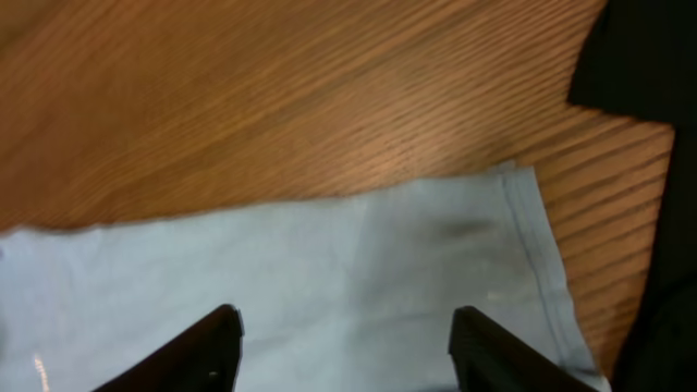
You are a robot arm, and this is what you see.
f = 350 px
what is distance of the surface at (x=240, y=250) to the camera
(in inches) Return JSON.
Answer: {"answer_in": 9.3}
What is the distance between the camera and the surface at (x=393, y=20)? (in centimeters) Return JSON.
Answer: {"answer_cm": 20.6}
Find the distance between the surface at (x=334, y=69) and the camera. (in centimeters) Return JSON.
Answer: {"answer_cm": 21.6}
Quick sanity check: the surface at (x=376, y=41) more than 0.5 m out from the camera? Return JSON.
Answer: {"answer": false}
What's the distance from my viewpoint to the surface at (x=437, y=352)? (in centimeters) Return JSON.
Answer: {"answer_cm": 20.4}
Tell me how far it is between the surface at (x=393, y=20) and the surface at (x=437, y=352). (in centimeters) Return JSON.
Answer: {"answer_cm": 19.5}
